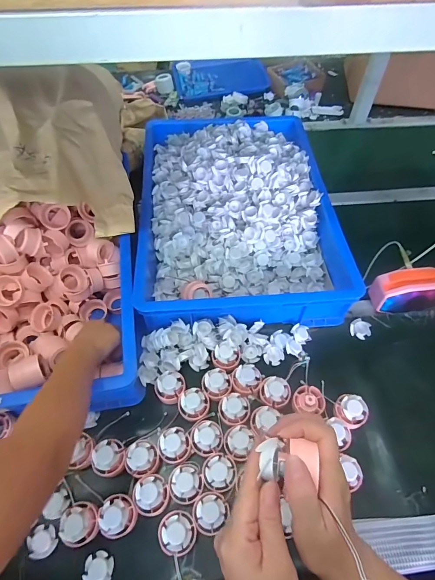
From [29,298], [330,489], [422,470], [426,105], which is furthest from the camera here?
[426,105]

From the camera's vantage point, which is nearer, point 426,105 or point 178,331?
point 178,331

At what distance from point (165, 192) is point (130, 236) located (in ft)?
0.447

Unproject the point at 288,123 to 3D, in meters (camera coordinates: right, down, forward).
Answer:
(0.188, -0.441, 0.917)

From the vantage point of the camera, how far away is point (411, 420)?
60.6 centimetres

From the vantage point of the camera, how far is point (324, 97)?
48.54 inches

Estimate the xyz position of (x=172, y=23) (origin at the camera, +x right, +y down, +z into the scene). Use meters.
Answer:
(-0.041, -0.241, 0.313)

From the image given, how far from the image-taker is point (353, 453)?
563 mm

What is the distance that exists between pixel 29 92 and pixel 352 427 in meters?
0.843

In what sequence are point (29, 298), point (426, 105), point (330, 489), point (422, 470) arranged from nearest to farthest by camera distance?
point (330, 489) → point (422, 470) → point (29, 298) → point (426, 105)

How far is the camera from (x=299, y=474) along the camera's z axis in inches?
10.37

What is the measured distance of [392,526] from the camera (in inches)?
19.95

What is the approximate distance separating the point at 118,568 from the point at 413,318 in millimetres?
679

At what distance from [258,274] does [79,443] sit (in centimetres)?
45.5

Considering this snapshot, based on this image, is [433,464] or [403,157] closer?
[433,464]

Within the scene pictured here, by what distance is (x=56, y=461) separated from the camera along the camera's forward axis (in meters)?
0.337

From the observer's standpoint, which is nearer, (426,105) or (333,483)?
(333,483)

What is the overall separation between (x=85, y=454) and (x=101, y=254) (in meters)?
0.366

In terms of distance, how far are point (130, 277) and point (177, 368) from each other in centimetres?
18.8

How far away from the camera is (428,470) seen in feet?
1.830

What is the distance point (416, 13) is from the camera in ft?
1.094

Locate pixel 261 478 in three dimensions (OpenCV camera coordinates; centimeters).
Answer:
(3.7, 15.8, 29.0)

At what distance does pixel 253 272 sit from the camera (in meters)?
0.735
